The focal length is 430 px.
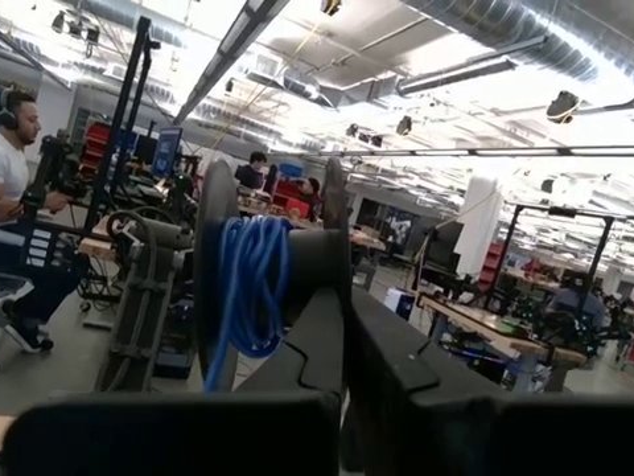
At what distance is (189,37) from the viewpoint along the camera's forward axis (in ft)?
14.86

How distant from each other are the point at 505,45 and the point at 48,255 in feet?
10.49

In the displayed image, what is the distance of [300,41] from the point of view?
493.5 cm

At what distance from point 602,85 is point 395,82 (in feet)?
7.44

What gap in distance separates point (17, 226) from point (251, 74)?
4.12 m

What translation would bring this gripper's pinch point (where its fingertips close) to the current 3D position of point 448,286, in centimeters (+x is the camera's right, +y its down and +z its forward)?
(116.4, 41.2, 374.0)

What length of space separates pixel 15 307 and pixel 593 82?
13.842 ft

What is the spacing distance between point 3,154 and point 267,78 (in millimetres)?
3882

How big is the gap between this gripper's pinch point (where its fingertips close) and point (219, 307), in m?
0.03

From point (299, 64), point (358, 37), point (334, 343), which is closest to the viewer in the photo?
point (334, 343)

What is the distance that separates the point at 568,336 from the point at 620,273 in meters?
2.60

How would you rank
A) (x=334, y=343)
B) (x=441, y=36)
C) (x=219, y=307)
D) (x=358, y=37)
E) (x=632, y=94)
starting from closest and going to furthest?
(x=334, y=343) → (x=219, y=307) → (x=632, y=94) → (x=441, y=36) → (x=358, y=37)

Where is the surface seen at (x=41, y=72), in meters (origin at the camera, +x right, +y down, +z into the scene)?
(-3.481, -2.094, 5.144)

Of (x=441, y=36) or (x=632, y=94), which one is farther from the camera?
(x=441, y=36)

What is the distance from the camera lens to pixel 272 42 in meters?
5.17

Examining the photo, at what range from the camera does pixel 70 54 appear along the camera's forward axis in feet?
16.84

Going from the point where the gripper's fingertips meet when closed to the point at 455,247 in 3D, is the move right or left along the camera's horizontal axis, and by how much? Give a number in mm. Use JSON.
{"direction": "right", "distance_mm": 1331}

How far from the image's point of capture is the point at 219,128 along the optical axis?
555.9 cm

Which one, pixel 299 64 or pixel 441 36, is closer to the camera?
pixel 441 36

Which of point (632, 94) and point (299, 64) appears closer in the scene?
point (632, 94)

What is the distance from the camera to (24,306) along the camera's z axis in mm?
2258

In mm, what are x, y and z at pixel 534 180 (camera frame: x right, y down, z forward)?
(2554, -679, 5084)

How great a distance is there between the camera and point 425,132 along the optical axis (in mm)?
5463

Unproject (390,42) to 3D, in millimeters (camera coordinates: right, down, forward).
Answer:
(760, -2033, 4428)

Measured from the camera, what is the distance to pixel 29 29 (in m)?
5.04

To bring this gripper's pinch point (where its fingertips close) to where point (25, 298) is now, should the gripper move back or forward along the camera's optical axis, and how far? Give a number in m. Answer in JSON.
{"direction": "forward", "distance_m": 2.140}

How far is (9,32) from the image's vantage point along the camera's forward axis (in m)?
5.02
